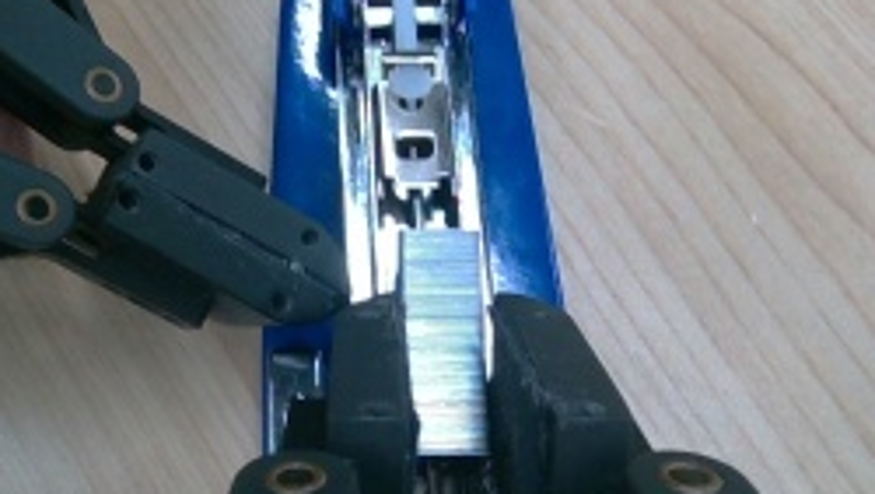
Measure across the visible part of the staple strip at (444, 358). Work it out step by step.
Physical size ≈ 2.9 cm
Edge pixels: (444, 229), (444, 453)
Size in the image = 453 - 229 = 224 px
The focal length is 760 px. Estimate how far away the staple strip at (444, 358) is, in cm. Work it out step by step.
Depth = focal length * physical size / size in the image = 760 * 2.9 / 224 = 9.8 cm
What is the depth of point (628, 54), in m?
0.168
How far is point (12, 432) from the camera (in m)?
0.145
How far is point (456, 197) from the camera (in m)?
0.112
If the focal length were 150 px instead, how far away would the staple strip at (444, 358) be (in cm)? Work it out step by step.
Depth = focal length * physical size / size in the image = 150 * 2.9 / 224 = 1.9 cm
